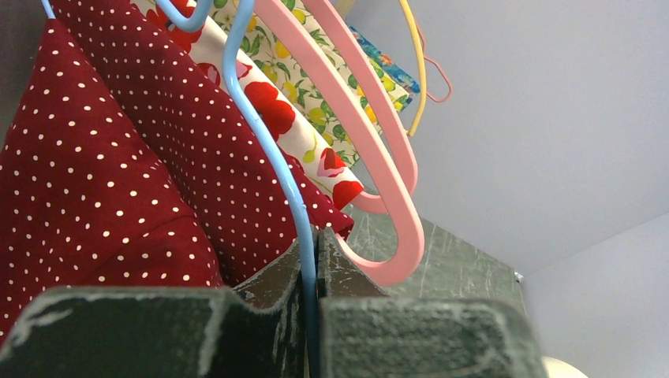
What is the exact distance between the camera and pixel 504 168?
816 mm

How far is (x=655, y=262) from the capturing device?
79.8cm

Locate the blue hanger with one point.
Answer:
(260, 134)

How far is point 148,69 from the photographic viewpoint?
0.847ft

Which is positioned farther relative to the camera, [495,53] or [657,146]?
[657,146]

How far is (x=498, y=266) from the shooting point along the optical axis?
40.47 inches

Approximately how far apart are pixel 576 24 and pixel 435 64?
9.47 inches

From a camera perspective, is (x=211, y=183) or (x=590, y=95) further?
(x=590, y=95)

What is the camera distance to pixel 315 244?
11.9 cm

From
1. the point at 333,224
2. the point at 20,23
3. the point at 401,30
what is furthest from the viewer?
the point at 401,30

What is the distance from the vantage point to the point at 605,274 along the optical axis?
2.887 ft

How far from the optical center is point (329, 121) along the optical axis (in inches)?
16.36

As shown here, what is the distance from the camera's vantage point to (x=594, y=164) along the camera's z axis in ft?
2.523

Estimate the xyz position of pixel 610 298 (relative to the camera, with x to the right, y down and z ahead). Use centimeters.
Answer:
(69.5, 27.0, 84.4)

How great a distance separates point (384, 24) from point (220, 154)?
0.515 m

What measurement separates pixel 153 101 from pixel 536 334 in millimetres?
1116

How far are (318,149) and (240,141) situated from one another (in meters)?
0.081

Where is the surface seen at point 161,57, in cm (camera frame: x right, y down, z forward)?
(-13.1, -10.3, 25.7)
